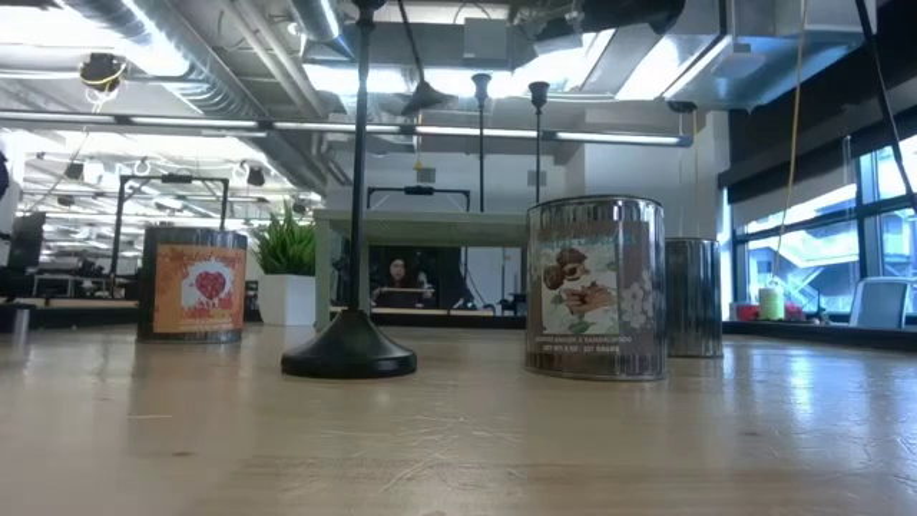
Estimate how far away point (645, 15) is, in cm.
40.7
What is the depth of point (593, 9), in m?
0.374
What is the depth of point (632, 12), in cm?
40.7
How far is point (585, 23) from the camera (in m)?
0.412
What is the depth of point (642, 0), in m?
0.406
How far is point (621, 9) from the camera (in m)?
0.408
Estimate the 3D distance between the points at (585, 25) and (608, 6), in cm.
3.9
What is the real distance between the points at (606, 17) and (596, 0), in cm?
4.1
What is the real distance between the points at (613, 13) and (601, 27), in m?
0.015
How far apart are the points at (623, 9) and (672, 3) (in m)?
0.071
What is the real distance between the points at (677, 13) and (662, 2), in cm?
3.7
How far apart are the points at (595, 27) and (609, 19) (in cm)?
1.4
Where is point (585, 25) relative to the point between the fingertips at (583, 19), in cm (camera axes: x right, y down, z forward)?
0.5, -0.3, 1.5
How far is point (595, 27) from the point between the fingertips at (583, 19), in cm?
1.9
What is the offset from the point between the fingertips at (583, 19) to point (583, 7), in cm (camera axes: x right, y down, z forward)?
-0.5, 0.1, -1.9
